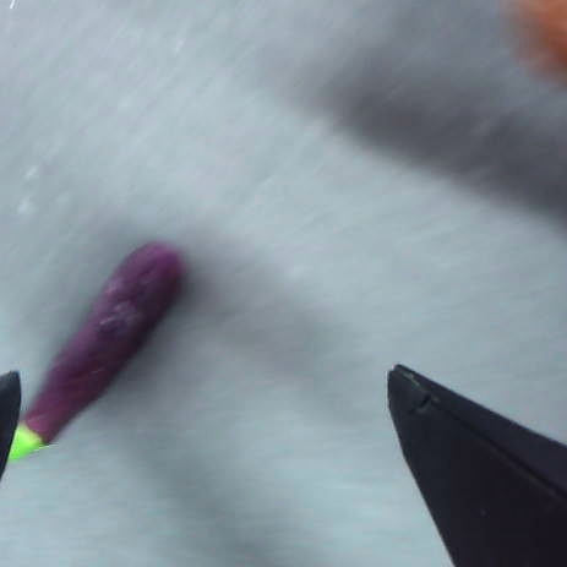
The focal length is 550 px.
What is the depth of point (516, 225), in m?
0.337
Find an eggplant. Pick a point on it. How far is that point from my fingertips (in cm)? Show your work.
Where the fingertips would meet: at (204, 386), depth ≈ 13.3 cm
Eggplant: at (104, 339), depth ≈ 34.6 cm
Ahead = object depth - fingertip depth = 34.6 - 13.3 = 21.3 cm
Right of the fingertips ≈ -6.2 cm
Down from the fingertips ≈ 1.4 cm
Distance = √(ahead² + right² + down²) = √(21.3² + (-6.2)² + 1.4²) = 22.2 cm
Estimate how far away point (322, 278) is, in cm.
35.7
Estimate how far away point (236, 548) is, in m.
0.316
